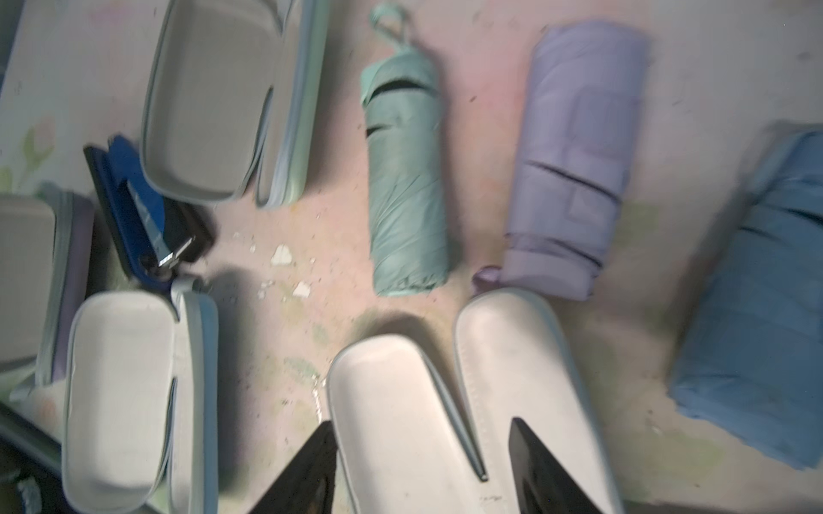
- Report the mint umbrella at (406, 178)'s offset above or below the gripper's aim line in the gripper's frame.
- 2.0 in up
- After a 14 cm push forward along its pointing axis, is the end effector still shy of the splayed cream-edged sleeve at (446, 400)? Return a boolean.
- false
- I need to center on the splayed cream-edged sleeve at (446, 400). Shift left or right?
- right
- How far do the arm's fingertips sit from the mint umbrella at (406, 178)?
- 5.7 in
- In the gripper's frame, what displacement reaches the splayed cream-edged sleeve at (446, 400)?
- 0.8 in right / 3.5 in down / 3.4 in forward
